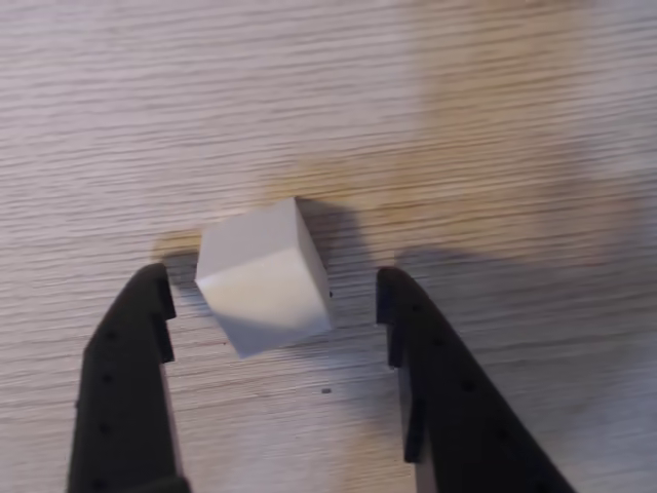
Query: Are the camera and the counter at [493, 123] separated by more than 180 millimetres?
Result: No.
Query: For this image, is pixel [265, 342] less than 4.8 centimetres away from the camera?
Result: No.
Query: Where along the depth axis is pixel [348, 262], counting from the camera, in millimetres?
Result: 139 millimetres.
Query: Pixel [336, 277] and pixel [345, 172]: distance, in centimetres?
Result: 3.3 centimetres.
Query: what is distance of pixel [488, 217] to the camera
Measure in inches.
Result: 5.3 inches.
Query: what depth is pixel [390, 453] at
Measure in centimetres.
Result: 18.2 centimetres.
